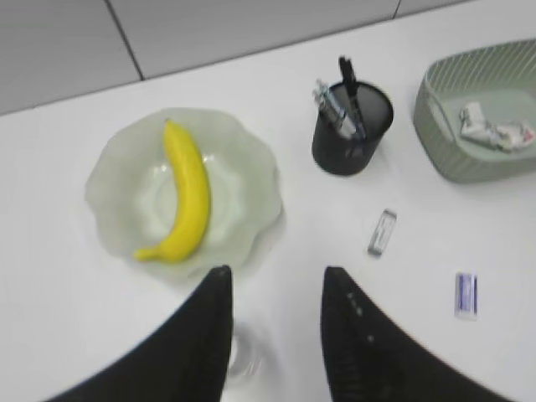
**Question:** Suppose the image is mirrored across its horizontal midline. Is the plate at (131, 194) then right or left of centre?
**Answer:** left

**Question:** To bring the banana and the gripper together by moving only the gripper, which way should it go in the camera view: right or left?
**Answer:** left

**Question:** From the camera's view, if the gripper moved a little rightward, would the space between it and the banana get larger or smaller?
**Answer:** larger

